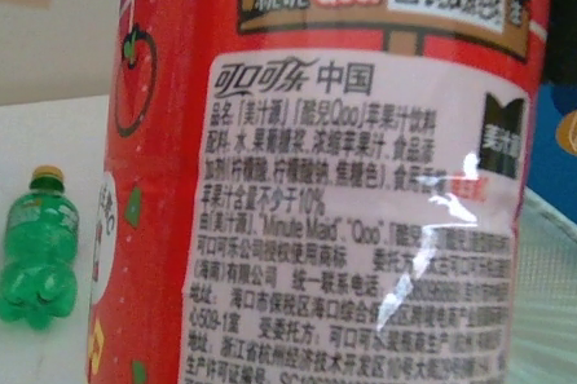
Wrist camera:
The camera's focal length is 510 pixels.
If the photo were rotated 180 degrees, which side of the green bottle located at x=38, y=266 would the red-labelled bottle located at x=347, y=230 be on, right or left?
left
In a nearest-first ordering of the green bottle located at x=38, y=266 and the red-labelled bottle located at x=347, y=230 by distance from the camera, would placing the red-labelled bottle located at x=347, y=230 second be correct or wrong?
wrong
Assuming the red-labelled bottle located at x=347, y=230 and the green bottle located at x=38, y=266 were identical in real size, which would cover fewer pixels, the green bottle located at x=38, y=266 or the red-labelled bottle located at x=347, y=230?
the green bottle
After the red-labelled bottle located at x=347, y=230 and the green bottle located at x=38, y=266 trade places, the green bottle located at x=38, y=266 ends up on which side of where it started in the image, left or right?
right
